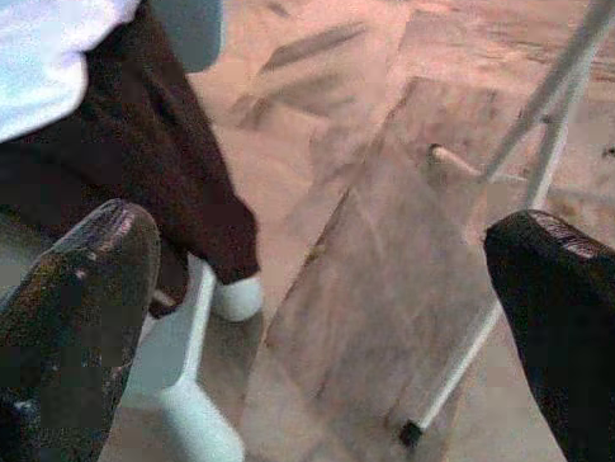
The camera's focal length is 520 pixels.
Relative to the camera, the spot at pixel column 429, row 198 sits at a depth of 997 mm.
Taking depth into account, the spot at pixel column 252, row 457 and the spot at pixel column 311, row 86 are 826 mm apart.
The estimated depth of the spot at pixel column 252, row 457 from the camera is 722 mm.
